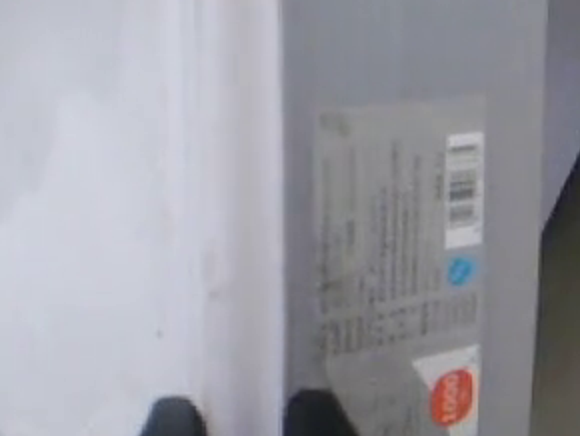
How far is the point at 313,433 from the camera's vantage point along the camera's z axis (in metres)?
0.104

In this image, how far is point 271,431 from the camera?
4.47 inches

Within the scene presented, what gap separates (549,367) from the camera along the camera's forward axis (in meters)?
0.331

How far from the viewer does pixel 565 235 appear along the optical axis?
1.077 ft

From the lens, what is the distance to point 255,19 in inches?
4.45
